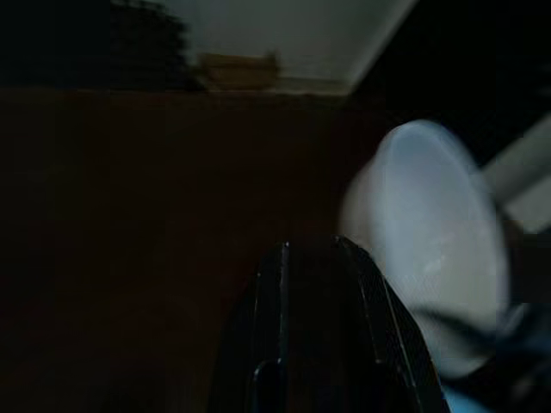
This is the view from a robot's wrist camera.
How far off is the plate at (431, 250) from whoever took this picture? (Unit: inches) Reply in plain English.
Roughly 10.9in.

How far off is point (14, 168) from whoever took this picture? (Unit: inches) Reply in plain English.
Roughly 10.4in.

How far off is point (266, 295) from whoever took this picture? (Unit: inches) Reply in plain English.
Roughly 3.1in.

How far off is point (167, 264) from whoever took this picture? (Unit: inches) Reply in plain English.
Roughly 10.8in.

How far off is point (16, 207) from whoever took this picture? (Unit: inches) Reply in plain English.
Roughly 9.7in.

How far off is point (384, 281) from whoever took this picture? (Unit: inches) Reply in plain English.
Roughly 3.2in.

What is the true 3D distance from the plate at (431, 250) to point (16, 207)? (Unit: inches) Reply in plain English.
About 12.2in, straight-line.

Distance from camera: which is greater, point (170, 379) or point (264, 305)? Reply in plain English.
Point (170, 379) is farther.

